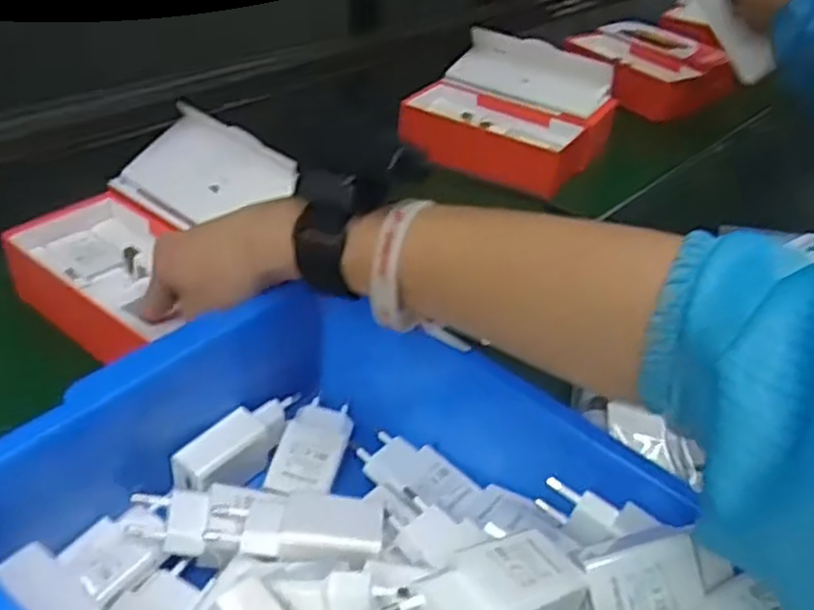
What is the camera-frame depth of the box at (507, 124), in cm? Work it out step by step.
Opposite edges: (411, 95), (596, 157)
True span across the line of sight ≈ 21.0 cm
Span in pixels = sqrt((596 - 411)^2 + (157 - 95)^2) = 195 px
Focal length ≈ 750 px
Depth = focal length * true span / span in pixels = 750 * 21.0 / 195 = 80.8 cm
